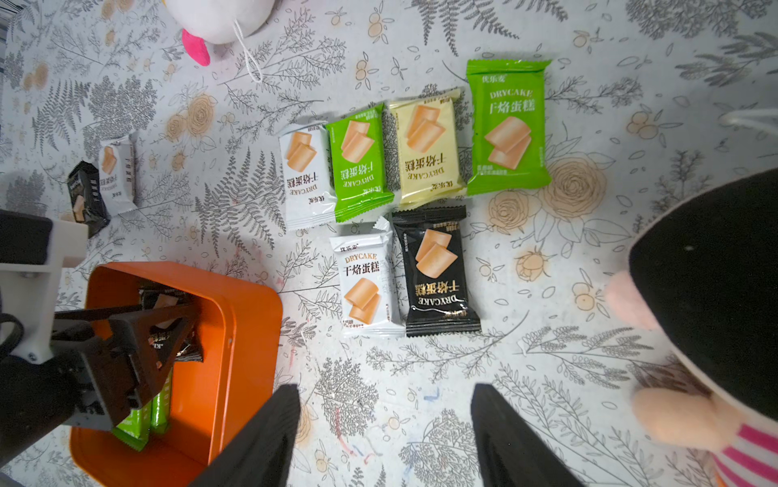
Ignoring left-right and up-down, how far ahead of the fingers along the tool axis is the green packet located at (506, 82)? Approx. 145 millimetres.
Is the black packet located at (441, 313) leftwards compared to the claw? No.
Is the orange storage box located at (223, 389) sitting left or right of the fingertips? Left.
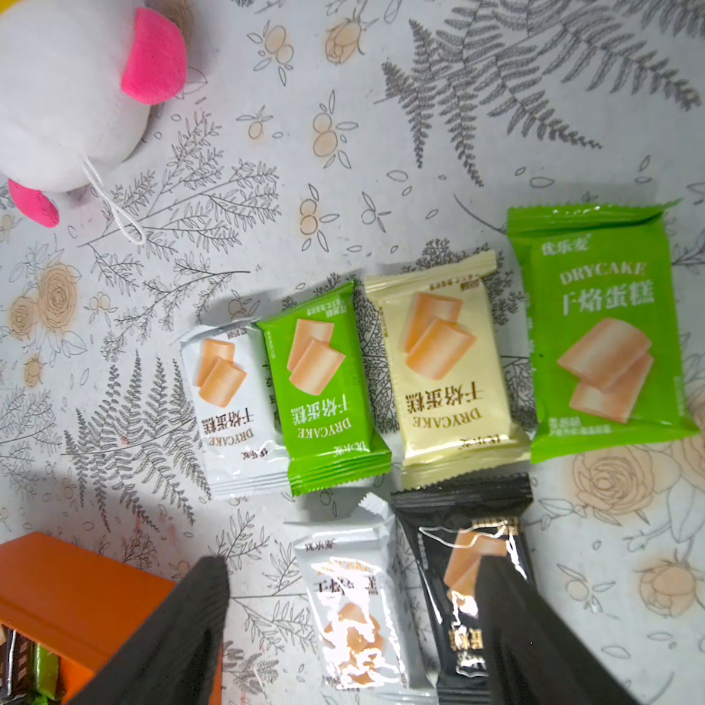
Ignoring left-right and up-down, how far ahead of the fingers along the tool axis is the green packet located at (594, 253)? Approx. 73 millimetres.
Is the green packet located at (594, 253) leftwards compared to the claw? No.
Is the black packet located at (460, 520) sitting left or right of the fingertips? Right.
